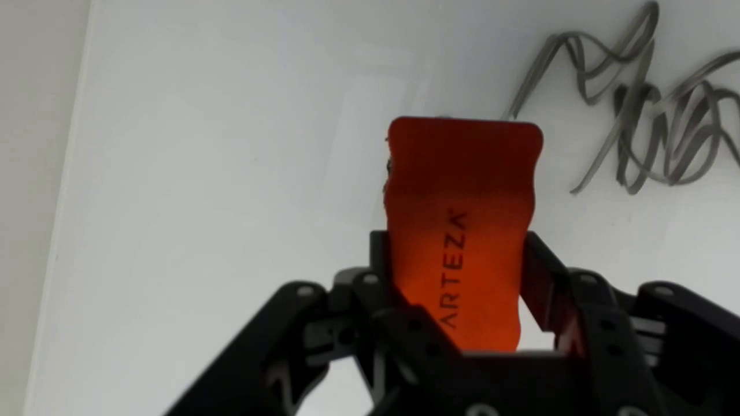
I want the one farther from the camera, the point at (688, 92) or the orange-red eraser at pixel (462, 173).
point at (688, 92)
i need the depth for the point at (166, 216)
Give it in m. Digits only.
0.287
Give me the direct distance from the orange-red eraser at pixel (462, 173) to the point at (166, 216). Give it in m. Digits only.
0.221
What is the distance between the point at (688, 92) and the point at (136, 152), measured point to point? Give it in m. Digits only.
0.324
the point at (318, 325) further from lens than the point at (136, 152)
no
